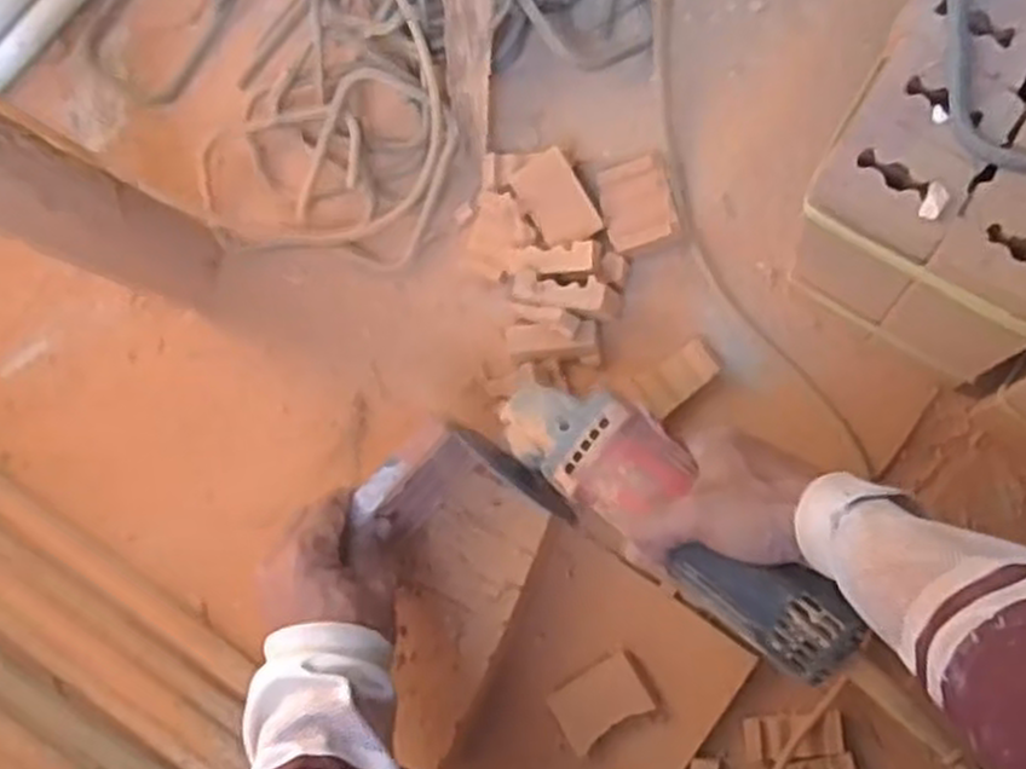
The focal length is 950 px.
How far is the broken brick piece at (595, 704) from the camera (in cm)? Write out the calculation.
Edge pixels: (558, 729), (646, 677)
Physical size ≈ 6.8 cm
Size in pixels = sqrt((646 - 558)^2 + (729 - 677)^2) = 102 px
Depth = focal length * physical size / size in pixels = 950 * 6.8 / 102 = 63.3 cm
